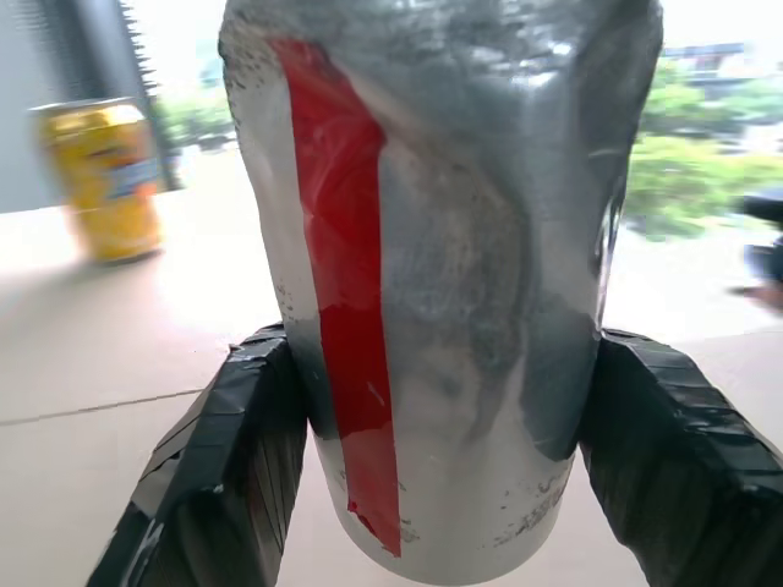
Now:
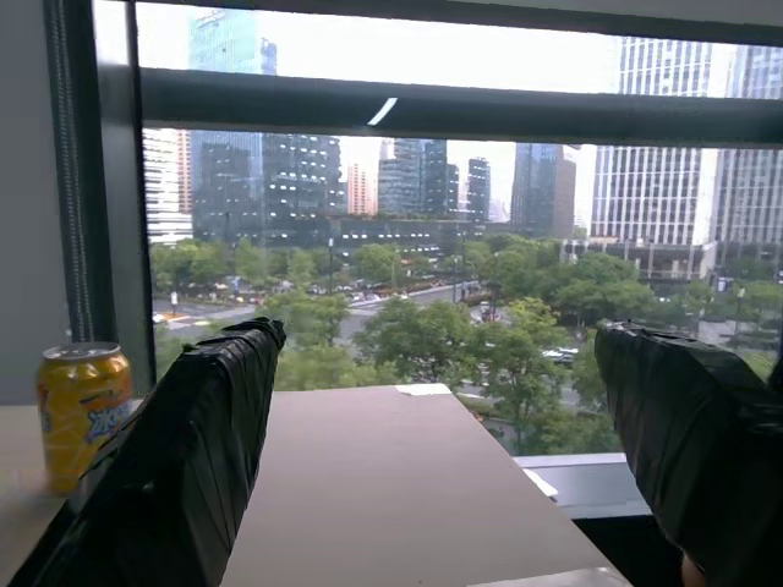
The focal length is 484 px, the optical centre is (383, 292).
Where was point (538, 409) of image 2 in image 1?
hidden
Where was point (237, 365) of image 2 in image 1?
on the gripper
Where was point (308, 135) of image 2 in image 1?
out of view
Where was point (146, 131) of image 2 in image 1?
out of view
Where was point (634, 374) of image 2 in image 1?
on the gripper
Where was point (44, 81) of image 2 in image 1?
out of view
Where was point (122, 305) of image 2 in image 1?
hidden
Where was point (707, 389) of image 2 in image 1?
on the gripper
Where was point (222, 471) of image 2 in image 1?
on the gripper
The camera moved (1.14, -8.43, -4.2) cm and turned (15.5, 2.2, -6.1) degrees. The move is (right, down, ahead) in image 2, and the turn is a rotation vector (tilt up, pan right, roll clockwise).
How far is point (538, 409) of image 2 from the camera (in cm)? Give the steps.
Same point in image 1: hidden, so can't triangulate
Depth by eye ≈ 107.4 cm
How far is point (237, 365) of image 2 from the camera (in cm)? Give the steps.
Same point in image 1: it moves with the camera, so can't triangulate
Depth by eye ≈ 7.8 cm
